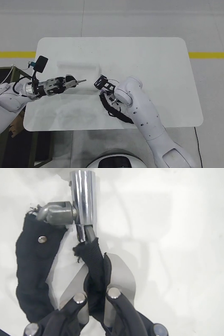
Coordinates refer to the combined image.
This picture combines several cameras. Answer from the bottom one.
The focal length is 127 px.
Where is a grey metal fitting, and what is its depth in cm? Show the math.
Position in the image: (58, 212)
Opposite edges: (37, 215), (78, 212)
Span in the image = √((78 − 37)² + (215 − 212)²) = 41 px
Actual span ≈ 3.0 cm
Depth = focal length × actual span ÷ span in the image = 127 × 3.0 ÷ 41 = 9.3 cm
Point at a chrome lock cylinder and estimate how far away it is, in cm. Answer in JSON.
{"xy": [84, 197], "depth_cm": 8.6}
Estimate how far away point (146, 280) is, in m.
0.139
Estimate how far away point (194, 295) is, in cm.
14.5
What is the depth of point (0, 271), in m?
0.141
